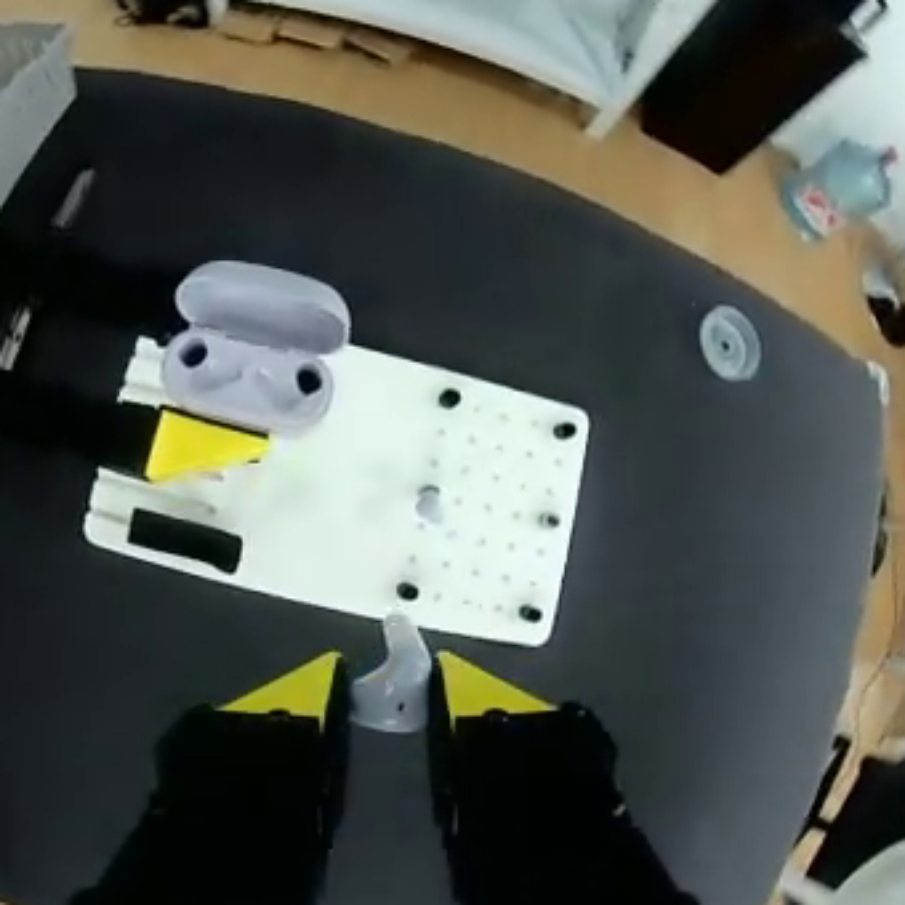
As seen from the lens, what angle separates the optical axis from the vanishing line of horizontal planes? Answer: 72°
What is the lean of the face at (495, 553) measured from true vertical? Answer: 89°
